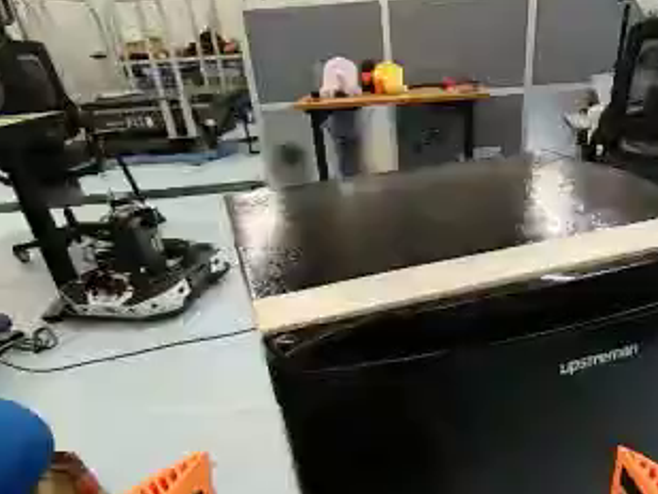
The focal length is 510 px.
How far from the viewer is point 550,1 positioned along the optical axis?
9.839 feet

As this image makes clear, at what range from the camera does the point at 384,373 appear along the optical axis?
1.002ft

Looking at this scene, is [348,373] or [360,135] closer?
[348,373]

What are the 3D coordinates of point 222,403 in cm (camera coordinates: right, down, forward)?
(-33.4, 49.5, 160.7)

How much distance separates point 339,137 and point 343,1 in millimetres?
773

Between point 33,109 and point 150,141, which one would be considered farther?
point 150,141

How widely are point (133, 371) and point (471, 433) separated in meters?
1.758

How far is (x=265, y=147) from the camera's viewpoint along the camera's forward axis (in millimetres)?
3634

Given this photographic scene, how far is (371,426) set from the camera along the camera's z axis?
12.35 inches

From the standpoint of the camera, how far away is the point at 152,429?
1537mm

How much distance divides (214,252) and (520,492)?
242.3 cm

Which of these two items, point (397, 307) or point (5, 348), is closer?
point (397, 307)

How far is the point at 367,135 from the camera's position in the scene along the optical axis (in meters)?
3.488

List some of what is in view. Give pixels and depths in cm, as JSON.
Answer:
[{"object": "fridge", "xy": [527, 484], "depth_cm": 36.7}]

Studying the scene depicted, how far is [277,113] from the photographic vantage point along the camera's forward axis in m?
3.480

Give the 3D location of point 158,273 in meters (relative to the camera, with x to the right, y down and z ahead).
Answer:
(-0.728, 0.133, 2.374)

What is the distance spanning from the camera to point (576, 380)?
1.134ft

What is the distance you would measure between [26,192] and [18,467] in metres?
1.819
